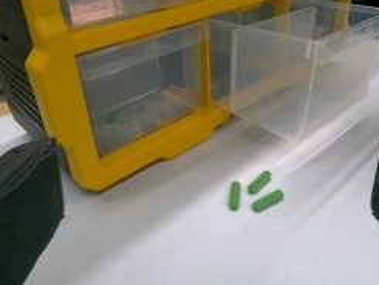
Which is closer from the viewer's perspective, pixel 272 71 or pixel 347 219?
pixel 347 219

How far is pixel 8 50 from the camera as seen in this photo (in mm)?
236

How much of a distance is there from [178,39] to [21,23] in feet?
0.354

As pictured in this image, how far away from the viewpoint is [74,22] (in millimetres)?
199

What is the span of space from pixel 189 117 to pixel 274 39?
0.104m

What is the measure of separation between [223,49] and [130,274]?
182 millimetres

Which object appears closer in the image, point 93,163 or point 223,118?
point 93,163

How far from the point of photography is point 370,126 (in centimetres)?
31.7

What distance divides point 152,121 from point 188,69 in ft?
0.178

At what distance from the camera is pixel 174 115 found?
29.4 centimetres

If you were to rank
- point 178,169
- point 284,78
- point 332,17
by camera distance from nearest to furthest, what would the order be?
point 284,78
point 178,169
point 332,17

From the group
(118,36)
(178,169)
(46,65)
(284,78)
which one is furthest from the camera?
(178,169)

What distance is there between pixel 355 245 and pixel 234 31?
16.7cm

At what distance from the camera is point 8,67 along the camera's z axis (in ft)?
0.835

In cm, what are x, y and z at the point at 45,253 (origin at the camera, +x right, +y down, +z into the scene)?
(-9.1, 7.0, 21.1)

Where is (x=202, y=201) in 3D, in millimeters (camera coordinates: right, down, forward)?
(9, 43, 244)

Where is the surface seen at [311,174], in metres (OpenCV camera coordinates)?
(0.094, 0.024, 0.263)

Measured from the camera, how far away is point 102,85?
234 mm

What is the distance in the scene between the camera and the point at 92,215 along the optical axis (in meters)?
0.238

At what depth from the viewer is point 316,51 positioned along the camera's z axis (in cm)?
21.3

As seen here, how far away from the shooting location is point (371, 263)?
0.639 feet

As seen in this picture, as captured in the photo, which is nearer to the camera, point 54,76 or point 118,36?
point 54,76

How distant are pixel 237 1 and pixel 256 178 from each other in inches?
6.00
